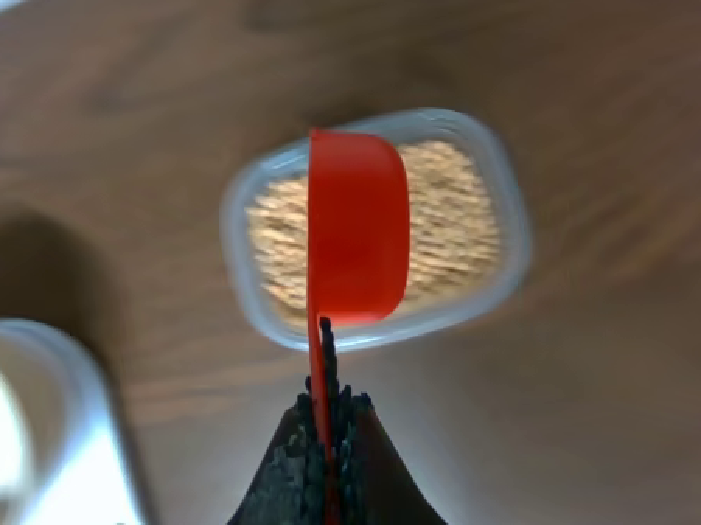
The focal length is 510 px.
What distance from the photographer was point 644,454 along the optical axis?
0.34 m

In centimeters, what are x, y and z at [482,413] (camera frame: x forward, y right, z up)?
(34.3, 8.7, -10.1)

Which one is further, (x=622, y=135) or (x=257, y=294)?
(x=622, y=135)

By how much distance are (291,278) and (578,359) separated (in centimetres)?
19.7

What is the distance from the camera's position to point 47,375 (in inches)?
12.27

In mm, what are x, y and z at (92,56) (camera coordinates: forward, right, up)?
(371, -198, 158)

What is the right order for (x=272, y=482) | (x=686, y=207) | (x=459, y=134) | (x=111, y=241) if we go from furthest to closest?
(x=111, y=241) → (x=686, y=207) → (x=459, y=134) → (x=272, y=482)

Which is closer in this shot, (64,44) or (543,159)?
(543,159)

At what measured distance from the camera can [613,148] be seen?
1.134 ft

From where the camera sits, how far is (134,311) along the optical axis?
1.183 feet

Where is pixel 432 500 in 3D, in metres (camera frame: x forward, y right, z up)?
(0.342, 0.055, -0.161)

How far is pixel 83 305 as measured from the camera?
0.36m

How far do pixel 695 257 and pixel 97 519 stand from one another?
43.8 cm

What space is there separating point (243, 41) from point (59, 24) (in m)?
0.15

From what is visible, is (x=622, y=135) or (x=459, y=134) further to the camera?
(x=622, y=135)

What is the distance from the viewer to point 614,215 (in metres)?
0.34

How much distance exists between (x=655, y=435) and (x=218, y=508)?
296mm

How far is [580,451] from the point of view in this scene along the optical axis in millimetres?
338

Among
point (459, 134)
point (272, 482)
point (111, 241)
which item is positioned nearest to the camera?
point (272, 482)

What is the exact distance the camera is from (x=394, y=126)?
0.29m

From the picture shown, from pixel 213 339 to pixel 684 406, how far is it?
0.31 metres

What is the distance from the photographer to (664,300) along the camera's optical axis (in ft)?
1.11

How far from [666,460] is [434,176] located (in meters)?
0.24
